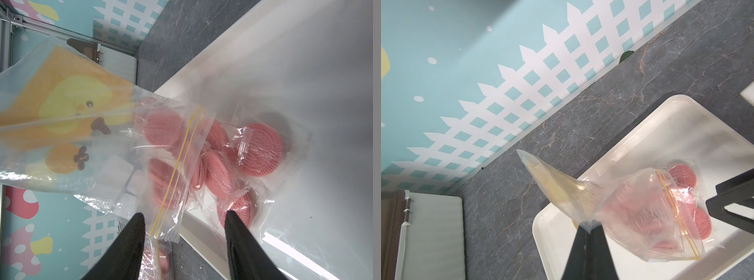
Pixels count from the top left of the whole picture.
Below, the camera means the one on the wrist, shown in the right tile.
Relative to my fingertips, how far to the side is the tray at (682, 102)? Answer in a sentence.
Compared with the fingertips, the tray at (682, 102) sits off to the side by 17.5 centimetres to the right.

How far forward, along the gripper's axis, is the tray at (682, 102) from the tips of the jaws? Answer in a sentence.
Along the tool axis, the tray at (682, 102) sits beyond the tool tip by 24.6 centimetres.

